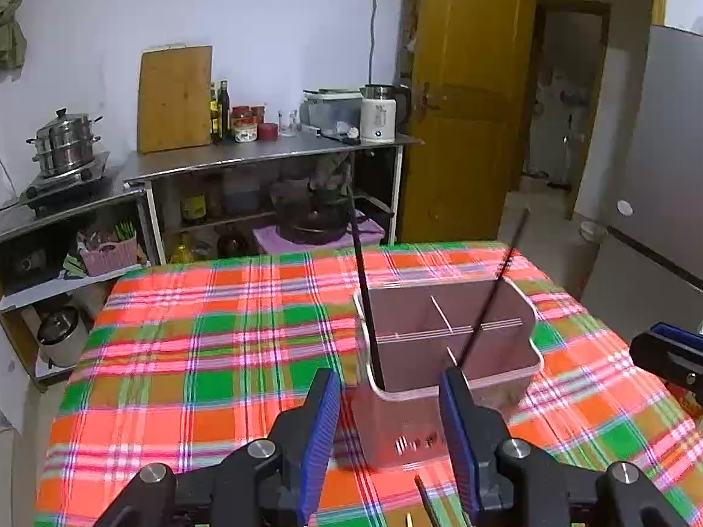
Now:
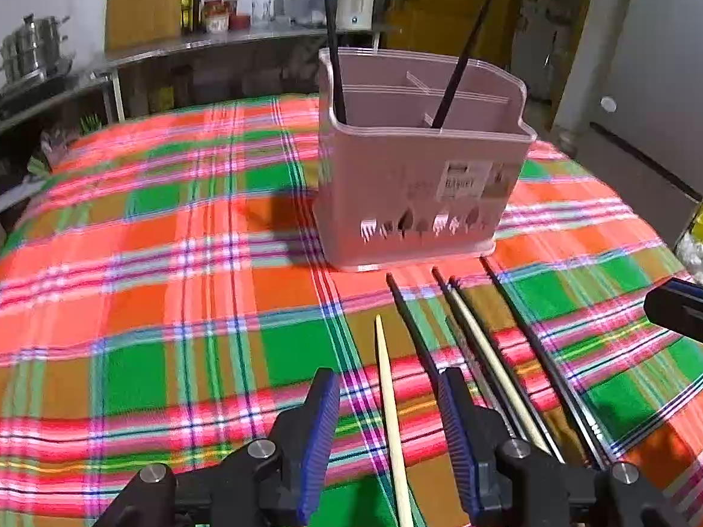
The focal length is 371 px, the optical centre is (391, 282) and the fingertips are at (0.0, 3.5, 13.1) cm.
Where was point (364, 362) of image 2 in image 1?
out of view
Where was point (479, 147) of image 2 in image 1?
[493, 388]
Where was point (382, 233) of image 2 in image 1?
[413, 448]
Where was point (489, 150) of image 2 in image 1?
[501, 388]
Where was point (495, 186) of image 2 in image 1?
[508, 402]
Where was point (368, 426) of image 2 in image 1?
out of view
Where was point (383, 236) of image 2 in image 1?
[413, 450]
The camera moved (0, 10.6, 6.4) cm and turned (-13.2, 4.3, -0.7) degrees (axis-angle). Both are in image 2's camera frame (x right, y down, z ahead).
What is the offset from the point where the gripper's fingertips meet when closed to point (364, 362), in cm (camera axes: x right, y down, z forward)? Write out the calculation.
In image 1: out of view, so can't triangulate
Depth by eye ≈ 22.0 cm
Right of the camera = (x - centre x) × depth / focal length = (364 - 391) × 22.0 / 371 = -1.6 cm
Down from the camera = (y - centre y) × depth / focal length = (362 - 282) × 22.0 / 371 = 4.7 cm
From the fingertips = (right, down, depth) - fingertips = (-1.6, 4.7, 22.0) - (0.0, 3.5, 13.1) = (-1.6, 1.2, 8.9) cm
Between the fingers? no
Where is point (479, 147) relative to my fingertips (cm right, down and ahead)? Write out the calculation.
In image 1: (493, 388)
Lens distortion: too large to triangulate
Depth by eye ≈ 22.9 cm
Right of the camera ≈ 5.8 cm
Down from the camera ≈ -8.9 cm
From the fingertips = (right, down, depth) - fingertips = (5.8, -8.9, 22.9) - (0.0, 3.5, 13.1) = (5.8, -12.4, 9.8) cm
Between the fingers? no
